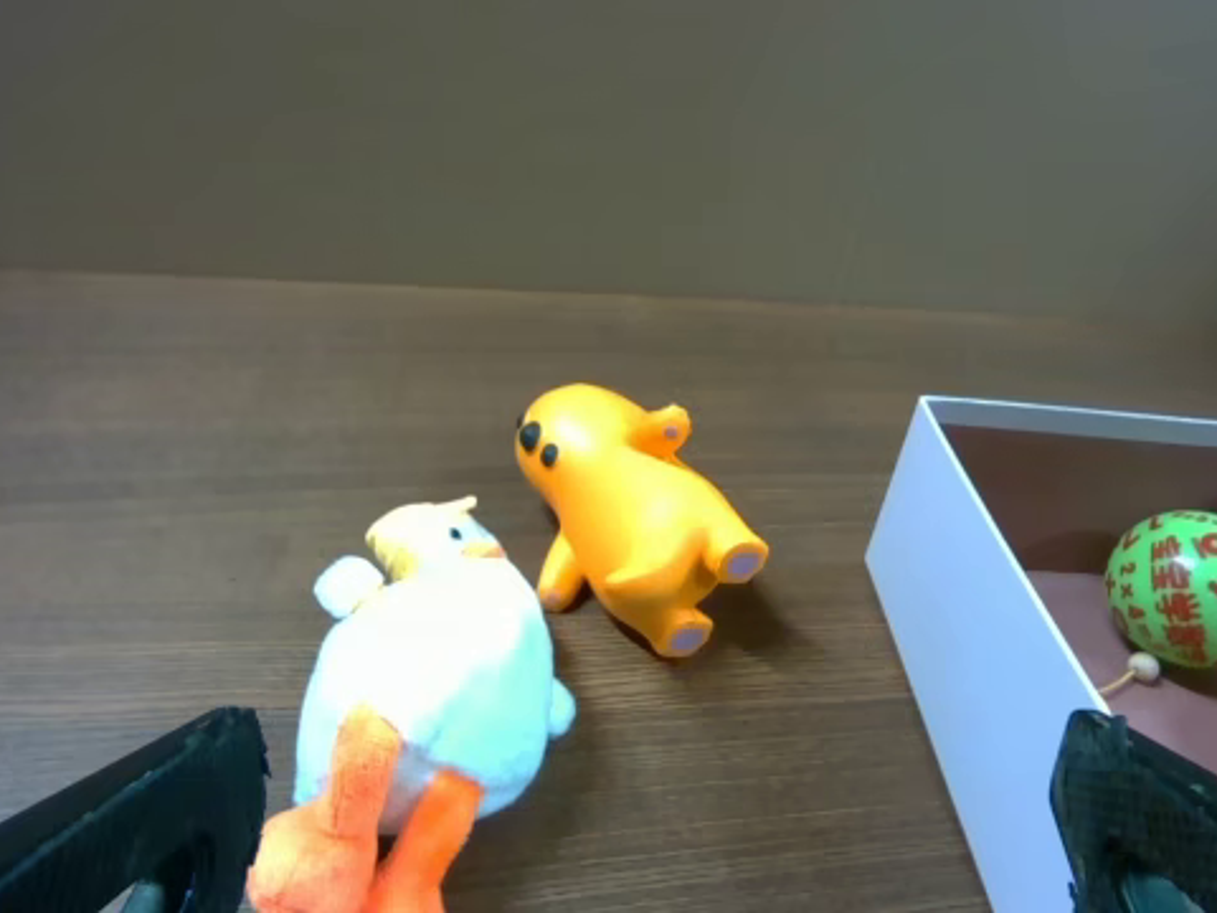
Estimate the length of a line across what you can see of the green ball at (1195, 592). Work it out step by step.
True span ~ 6.3 cm
Edge pixels: (1195, 511), (1195, 665)
Span in the image = 665 - 511 = 154 px
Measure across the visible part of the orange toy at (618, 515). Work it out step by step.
True span ~ 13.0 cm
Edge pixels: (545, 394), (699, 648)
Span in the image = sqrt((699 - 545)**2 + (648 - 394)**2) = 297 px
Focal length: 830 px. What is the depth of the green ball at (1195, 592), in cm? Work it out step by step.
Distance from the camera = focal length * true span / span in the image = 830 * 6.3 / 154 = 34.0 cm
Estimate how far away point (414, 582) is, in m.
0.257
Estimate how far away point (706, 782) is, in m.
0.285
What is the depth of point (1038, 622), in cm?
23.9
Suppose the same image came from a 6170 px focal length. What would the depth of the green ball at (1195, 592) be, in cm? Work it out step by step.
Distance from the camera = focal length * true span / span in the image = 6170 * 6.3 / 154 = 252.4 cm
